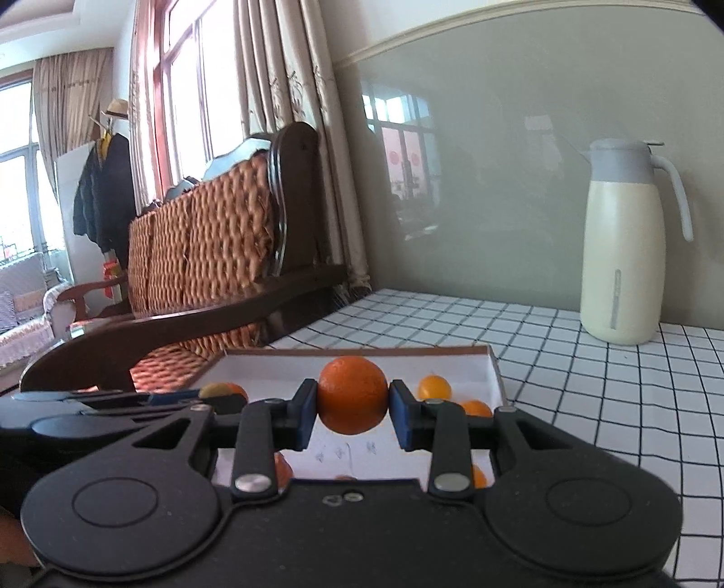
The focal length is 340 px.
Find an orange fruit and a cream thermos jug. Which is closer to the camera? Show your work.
Orange fruit: pixel (353, 400), depth ≈ 12.6 cm
Cream thermos jug: pixel (624, 241), depth ≈ 31.3 cm
Compare the depths: 12.6 < 31.3
Closer: orange fruit
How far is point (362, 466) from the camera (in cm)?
26.1
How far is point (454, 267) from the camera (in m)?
0.644
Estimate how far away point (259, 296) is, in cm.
57.8
